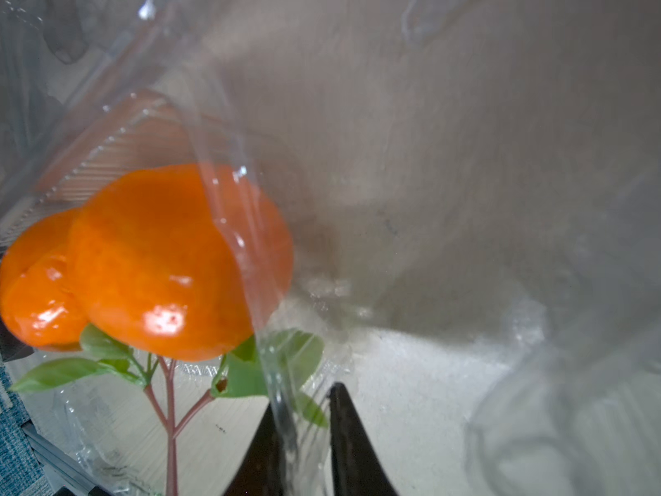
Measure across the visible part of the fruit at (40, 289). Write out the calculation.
Physical span ≈ 4.8 cm
Opposite edges: (34, 224), (46, 348)
Span in the image = √((46 − 34)² + (348 − 224)²) = 125 px
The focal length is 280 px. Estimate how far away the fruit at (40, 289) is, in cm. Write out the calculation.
Depth = focal length × physical span / span in the image = 280 × 4.8 / 125 = 10.8 cm
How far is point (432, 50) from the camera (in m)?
0.080
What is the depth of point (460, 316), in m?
0.100
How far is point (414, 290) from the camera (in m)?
0.104
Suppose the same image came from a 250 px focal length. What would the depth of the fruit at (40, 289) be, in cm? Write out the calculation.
Depth = focal length × physical span / span in the image = 250 × 4.8 / 125 = 9.6 cm
